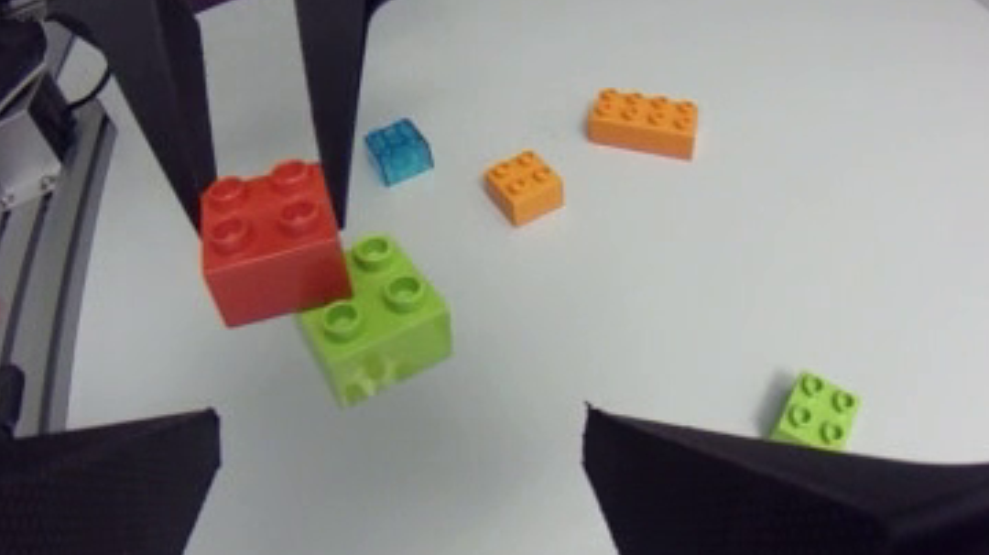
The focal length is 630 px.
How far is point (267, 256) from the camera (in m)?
0.137
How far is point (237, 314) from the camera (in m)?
0.146
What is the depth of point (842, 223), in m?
0.287
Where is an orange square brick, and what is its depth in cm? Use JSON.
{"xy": [520, 185], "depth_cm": 32.4}
